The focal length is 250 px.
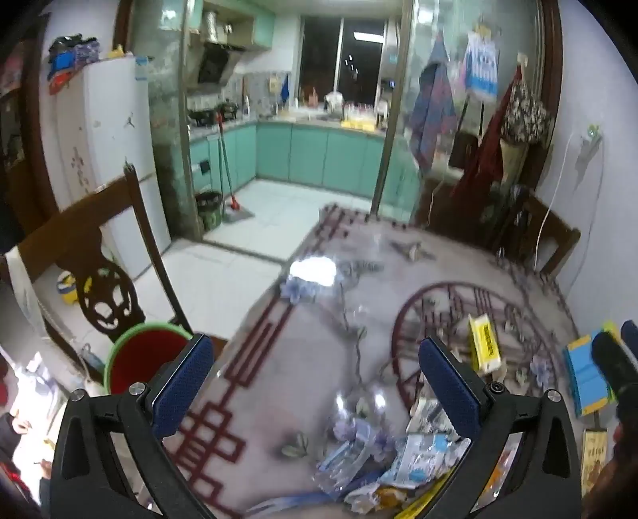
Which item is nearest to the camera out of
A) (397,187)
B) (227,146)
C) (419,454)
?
(419,454)

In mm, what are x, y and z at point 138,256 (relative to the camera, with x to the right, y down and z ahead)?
(-1208, -39, 1364)

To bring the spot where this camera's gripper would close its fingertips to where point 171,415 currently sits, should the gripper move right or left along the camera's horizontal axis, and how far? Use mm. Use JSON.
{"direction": "left", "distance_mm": 50}

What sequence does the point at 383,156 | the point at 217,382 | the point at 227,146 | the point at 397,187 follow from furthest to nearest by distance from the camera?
the point at 227,146
the point at 397,187
the point at 383,156
the point at 217,382

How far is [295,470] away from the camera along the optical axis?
0.705 feet

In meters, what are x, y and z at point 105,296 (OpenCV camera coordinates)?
(-0.486, 0.080, 0.411)

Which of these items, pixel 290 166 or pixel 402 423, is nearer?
pixel 402 423

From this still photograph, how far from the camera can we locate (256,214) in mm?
1885

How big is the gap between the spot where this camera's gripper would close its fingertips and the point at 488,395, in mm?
94

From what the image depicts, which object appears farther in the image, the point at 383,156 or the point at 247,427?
the point at 383,156

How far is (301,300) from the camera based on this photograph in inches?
15.91

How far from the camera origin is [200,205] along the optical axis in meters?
1.67

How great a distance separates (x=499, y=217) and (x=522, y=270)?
71.3 cm

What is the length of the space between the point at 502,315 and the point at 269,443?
1.551ft

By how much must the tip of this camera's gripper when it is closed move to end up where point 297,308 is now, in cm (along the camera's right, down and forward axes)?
(-2.8, 4.0, 26.2)

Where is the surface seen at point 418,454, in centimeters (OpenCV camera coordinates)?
(13.4, 25.0, 22.4)

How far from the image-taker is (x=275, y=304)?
1.296 ft

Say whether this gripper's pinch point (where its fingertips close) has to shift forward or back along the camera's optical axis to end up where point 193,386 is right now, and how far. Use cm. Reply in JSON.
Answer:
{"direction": "back", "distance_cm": 4.9}

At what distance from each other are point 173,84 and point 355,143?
1.77 meters

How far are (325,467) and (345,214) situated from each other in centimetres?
52.0

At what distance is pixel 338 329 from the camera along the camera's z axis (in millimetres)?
366

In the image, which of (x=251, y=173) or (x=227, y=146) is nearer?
(x=227, y=146)

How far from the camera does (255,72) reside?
2391mm

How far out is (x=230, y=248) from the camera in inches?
62.53

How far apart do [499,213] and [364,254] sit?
1026 millimetres

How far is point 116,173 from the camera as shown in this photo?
1.01 metres

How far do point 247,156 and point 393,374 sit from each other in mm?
2541
